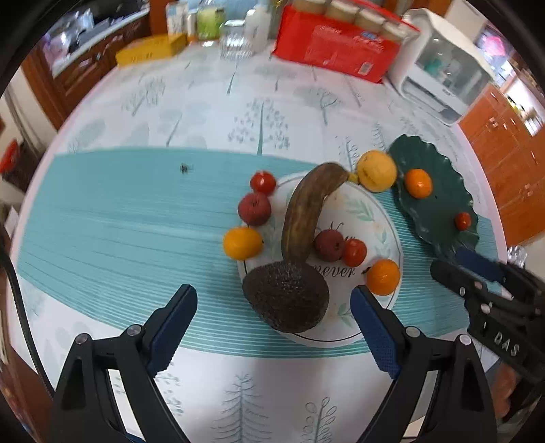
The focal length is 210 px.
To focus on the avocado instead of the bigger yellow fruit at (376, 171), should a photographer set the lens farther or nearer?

nearer

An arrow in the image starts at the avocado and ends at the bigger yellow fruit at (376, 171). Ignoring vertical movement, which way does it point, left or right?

right

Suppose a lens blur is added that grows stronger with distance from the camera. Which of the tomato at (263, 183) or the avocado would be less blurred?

the avocado

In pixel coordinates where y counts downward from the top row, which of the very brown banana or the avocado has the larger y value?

the avocado

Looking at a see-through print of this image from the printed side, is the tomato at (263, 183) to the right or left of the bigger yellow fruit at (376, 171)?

left

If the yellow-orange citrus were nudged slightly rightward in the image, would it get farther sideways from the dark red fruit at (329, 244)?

no

